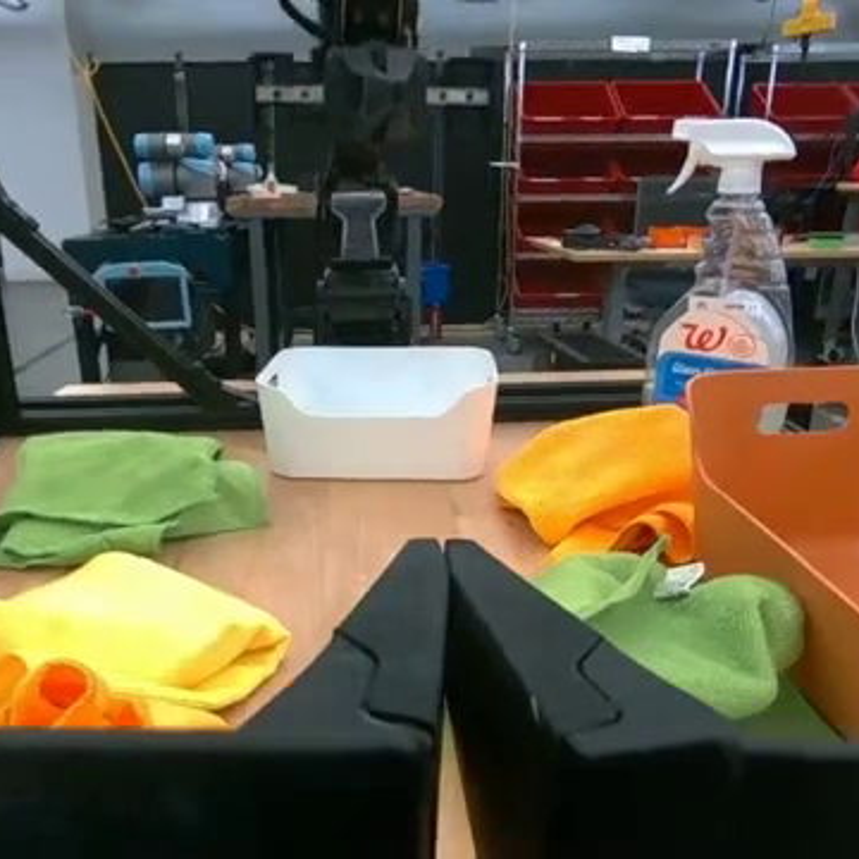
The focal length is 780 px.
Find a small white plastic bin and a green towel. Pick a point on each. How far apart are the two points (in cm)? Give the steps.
Small white plastic bin: pixel (399, 425), depth ≈ 58.5 cm
Green towel: pixel (118, 490), depth ≈ 54.8 cm
Difference across the image ≈ 20.5 cm
Depth difference = 58.5 − 54.8 = 3.7 cm
Straight-line distance = √(difference across the image² + depth difference²) = √(20.5² + 3.7²) = 20.8 cm
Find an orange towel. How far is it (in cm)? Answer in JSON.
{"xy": [48, 695], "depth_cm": 24.9}
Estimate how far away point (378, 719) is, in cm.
6.0
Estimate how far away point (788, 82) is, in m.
3.910
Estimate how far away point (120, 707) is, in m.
0.258
